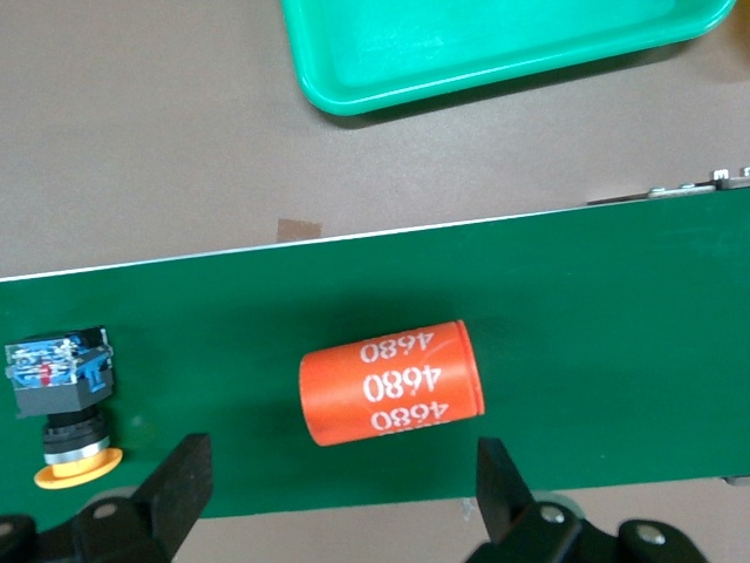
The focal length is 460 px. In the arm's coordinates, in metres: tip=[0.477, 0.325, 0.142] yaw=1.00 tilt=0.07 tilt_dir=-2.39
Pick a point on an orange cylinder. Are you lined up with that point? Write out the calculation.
Orange cylinder: at (389, 382)
Spot straight below the gripper: (355, 420)
Gap right in the image ≈ 0.014 m
Gap up in the image ≈ 0.016 m
Image right, in the arm's axes = (cos(yaw), sin(yaw)) = (cos(1.00), sin(1.00)) = (0.540, 0.841)
Image up, in the arm's axes = (-sin(yaw), cos(yaw)) = (-0.841, 0.540)
Move = gap right × image right + gap up × image up = 0.014 × (0.540, 0.841) + 0.016 × (-0.841, 0.540) = (-0.006, 0.020) m
New position = tip + move = (0.477, 0.325) + (-0.006, 0.020) = (0.471, 0.345) m
Distance to move = √((-0.006)² + 0.020²) = 0.021 m
Lined up (within 0.02 m)? 0.021 ≥ 0.02, so no
